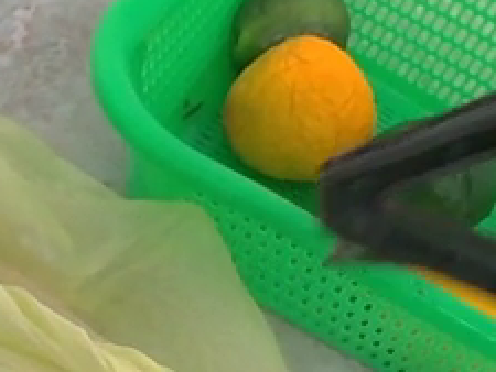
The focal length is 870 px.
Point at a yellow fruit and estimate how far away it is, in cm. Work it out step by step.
Position in the image: (298, 108)
Edge pixels: (236, 153), (358, 66)
Apparent size = √((358 - 236)² + (153 - 66)²) = 150 px
Physical size ≈ 7.4 cm
Depth = focal length × physical size / apparent size = 870 × 7.4 / 150 = 42.9 cm
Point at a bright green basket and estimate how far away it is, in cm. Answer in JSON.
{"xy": [450, 25], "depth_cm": 51.2}
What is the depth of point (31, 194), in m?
0.324
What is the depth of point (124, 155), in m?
0.439
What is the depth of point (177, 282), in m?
0.338
